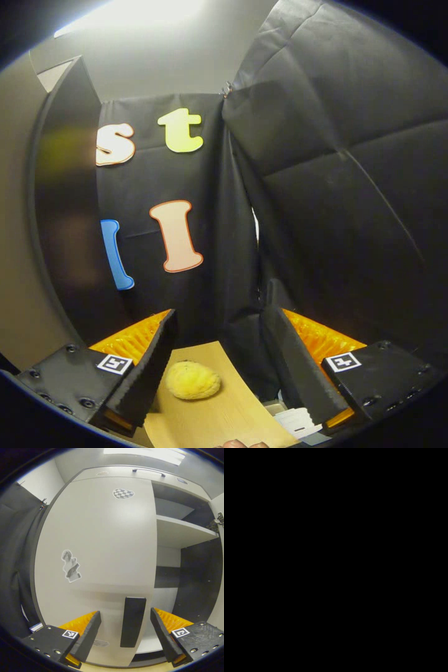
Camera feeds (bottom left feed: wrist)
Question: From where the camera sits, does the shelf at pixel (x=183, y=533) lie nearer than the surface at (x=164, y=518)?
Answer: Nope

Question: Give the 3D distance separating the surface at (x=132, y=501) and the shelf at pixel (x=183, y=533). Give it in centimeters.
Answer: Close to 21 cm.

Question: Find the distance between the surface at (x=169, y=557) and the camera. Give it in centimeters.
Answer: Its depth is about 46 cm.

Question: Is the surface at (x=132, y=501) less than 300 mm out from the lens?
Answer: Yep

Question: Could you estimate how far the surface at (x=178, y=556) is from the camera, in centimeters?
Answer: Approximately 46 cm.

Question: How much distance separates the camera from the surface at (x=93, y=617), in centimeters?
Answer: It's roughly 12 cm from the lens.

